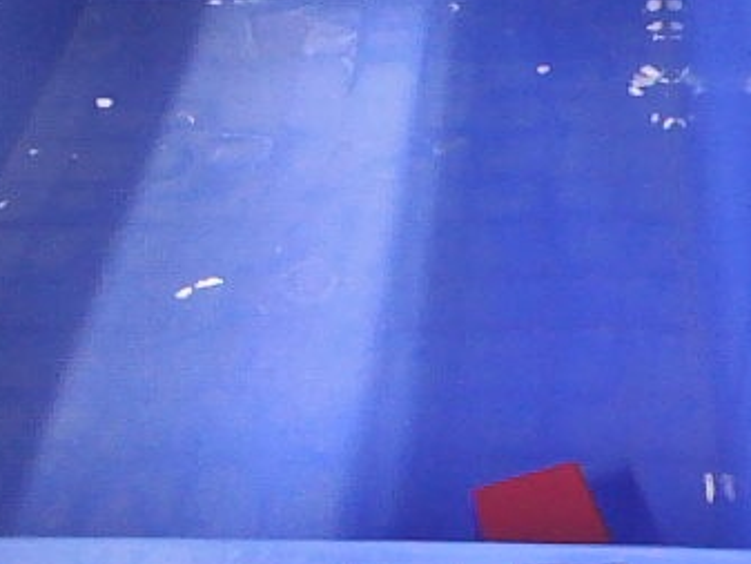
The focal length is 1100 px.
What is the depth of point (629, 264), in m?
0.448
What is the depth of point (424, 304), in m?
0.439
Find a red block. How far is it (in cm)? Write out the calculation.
Location: (535, 507)
Endpoints: (475, 502), (596, 502)
Apparent size = 596 - 475 = 121 px
Real size ≈ 3.8 cm
Depth = focal length · real size / apparent size = 1100 · 3.8 / 121 = 34.5 cm
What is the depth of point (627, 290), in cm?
43.8
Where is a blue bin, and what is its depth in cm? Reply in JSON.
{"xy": [248, 203], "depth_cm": 48.4}
